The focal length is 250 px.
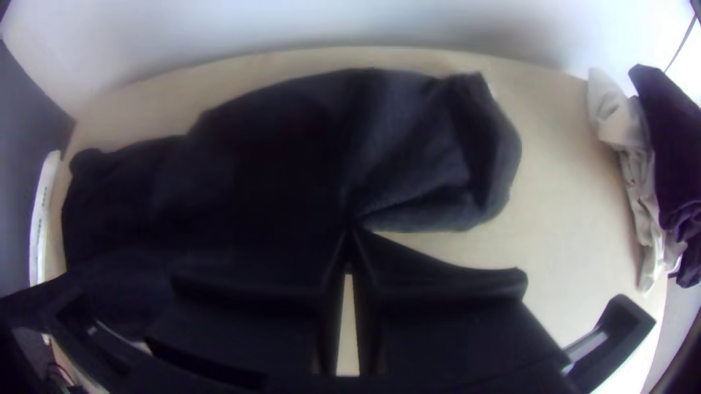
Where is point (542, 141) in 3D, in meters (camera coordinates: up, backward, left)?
(0.027, -0.201, -0.196)

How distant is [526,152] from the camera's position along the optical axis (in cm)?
19.8

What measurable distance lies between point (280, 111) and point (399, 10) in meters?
0.267

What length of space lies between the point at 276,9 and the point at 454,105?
0.331 meters

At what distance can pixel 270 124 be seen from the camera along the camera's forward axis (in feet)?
0.727

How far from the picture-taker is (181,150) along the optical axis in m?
0.225

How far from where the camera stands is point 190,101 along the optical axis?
0.895 ft

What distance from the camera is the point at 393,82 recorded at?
0.719ft

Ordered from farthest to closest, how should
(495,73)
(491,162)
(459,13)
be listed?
1. (459,13)
2. (495,73)
3. (491,162)

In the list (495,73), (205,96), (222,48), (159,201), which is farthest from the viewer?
(222,48)

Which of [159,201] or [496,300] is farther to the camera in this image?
[159,201]

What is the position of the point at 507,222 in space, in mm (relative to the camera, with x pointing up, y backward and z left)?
(-46, -176, -129)

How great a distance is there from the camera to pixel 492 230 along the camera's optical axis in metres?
0.175

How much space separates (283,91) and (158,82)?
0.912 feet

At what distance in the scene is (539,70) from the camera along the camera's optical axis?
0.788 feet

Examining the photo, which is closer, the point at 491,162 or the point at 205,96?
the point at 491,162

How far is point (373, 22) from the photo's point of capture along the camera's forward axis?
36.5cm

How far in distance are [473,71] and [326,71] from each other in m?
0.165

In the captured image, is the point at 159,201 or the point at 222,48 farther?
the point at 222,48

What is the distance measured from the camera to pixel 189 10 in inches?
12.65

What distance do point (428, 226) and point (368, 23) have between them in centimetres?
34.3

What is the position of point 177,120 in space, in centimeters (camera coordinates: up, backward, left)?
(6.1, -26.2, 22.4)

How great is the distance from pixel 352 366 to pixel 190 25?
568 millimetres
